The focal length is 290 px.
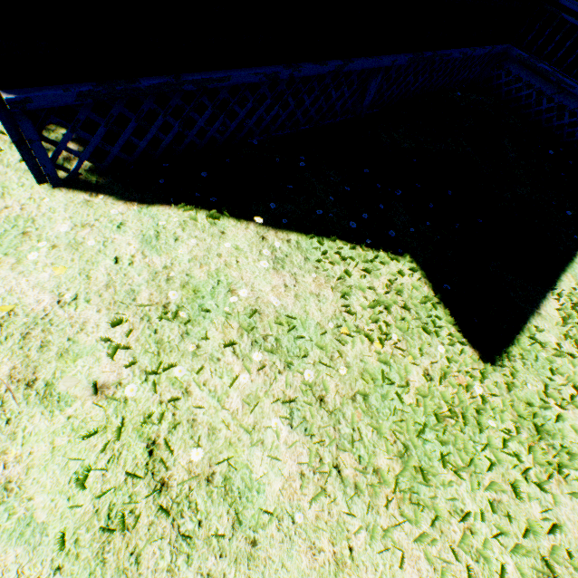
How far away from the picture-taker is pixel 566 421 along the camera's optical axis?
113 inches

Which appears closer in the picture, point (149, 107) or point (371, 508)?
point (371, 508)

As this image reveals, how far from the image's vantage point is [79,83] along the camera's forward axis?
8.07 feet

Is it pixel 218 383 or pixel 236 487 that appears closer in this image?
pixel 236 487

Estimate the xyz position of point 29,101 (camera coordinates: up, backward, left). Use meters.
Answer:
(1.46, -2.27, 2.03)

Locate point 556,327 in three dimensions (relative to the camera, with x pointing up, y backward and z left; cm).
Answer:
(-51, -386, -357)

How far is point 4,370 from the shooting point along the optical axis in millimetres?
1985

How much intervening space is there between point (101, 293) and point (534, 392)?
14.2ft

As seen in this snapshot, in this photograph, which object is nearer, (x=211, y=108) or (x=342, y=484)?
(x=342, y=484)

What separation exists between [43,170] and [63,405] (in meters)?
2.26

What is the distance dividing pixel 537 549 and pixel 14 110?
525 centimetres

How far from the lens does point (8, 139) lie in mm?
3193

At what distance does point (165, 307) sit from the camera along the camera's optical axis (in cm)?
247

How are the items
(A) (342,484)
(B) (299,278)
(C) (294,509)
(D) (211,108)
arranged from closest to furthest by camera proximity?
(C) (294,509) → (A) (342,484) → (B) (299,278) → (D) (211,108)

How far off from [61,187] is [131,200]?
0.70 metres

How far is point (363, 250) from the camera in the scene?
139 inches

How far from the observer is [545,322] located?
385 centimetres

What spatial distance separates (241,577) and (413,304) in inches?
105

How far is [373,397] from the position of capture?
8.19 feet

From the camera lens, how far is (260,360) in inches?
95.2

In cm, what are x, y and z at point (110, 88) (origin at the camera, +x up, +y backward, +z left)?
(176, -254, 156)

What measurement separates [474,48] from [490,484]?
7919mm

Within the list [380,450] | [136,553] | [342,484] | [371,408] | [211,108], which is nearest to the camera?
[136,553]
